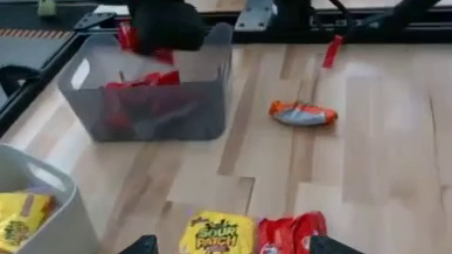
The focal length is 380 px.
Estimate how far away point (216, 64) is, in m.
0.516
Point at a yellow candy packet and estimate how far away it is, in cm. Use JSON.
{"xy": [216, 244], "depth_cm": 33.7}
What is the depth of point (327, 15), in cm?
57.8
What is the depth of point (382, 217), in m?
0.346
